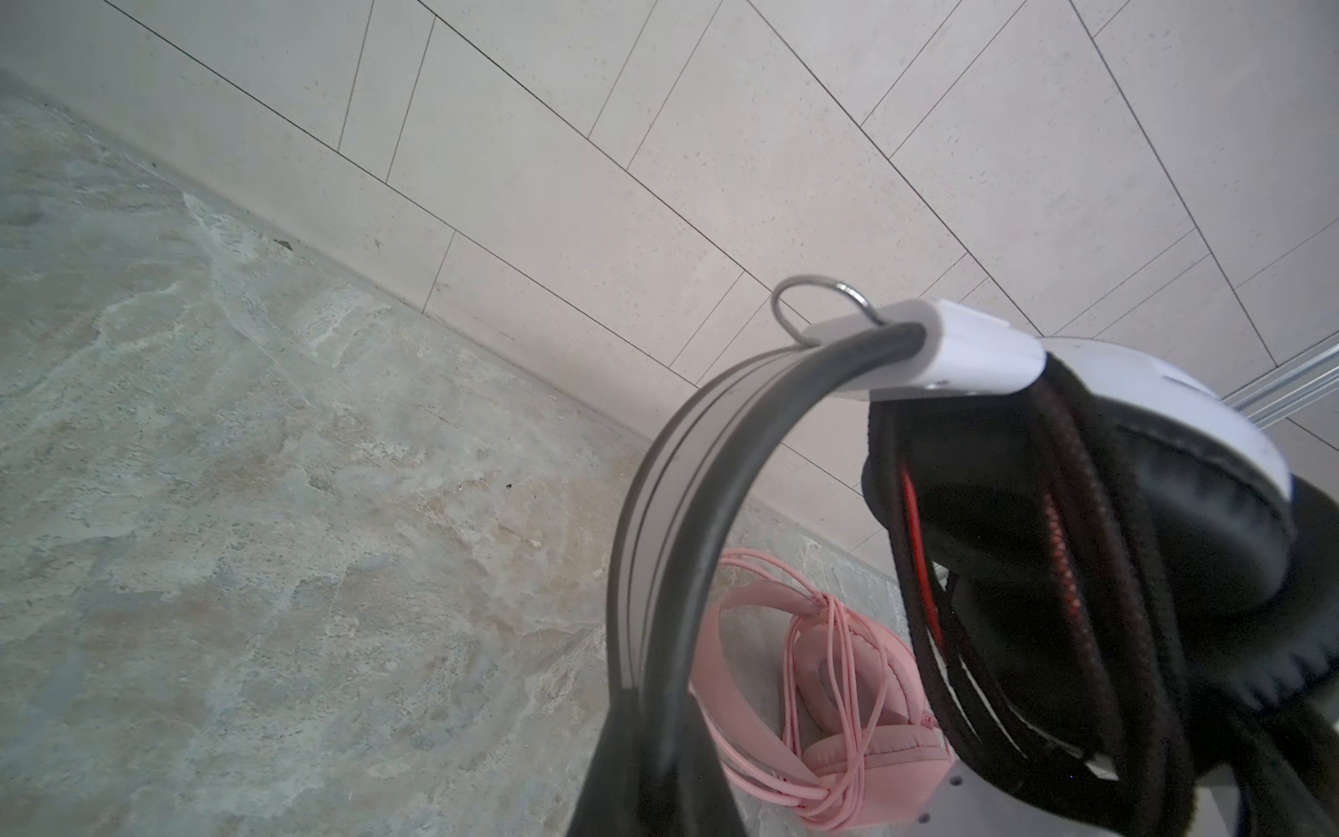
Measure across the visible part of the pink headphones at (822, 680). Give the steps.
True size ≈ 15.8 cm
Opposite edges: (750, 793), (864, 616)
Size in pixels = √((864 − 750)² + (793 − 616)²) = 211 px
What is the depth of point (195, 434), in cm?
25.6
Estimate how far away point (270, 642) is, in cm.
22.1
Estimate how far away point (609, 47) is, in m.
0.341
